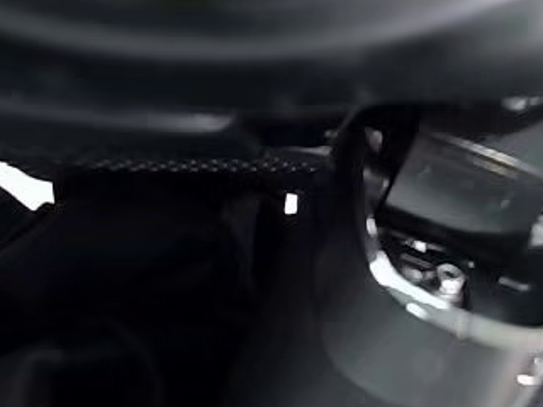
The spot at pixel [443, 253] sits 5.5 centimetres from the camera.
The distance between the camera and the spot at pixel [204, 167] comes out to 6.1 centimetres.
Along the camera's viewing axis, the spot at pixel [526, 16] is 4.6 centimetres out.
The depth of the spot at pixel [499, 187] is 5.3 centimetres.
